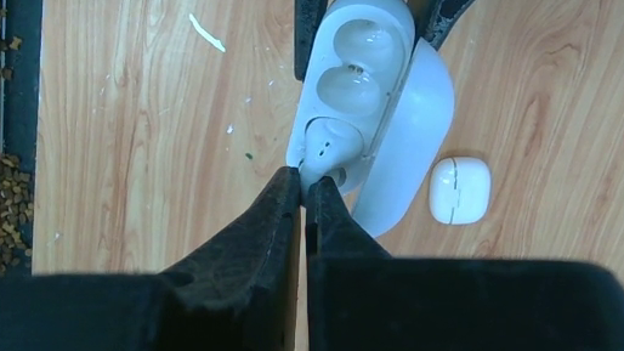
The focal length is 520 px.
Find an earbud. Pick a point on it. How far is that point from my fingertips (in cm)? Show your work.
Where the fingertips would meet: pixel (305, 184), depth ≈ 14.9 cm
Earbud: pixel (333, 141), depth ≈ 13.8 cm
Forward = object depth - fingertip depth = 13.8 - 14.9 = -1.1 cm
Right of the fingertips ≈ 0.8 cm
Down from the fingertips ≈ -1.3 cm
Total distance = sqrt(forward^2 + right^2 + down^2) = sqrt((-1.1)^2 + 0.8^2 + (-1.3)^2) = 1.9 cm
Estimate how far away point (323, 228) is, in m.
0.10
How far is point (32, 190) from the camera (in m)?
0.41
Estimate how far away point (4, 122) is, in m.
0.39
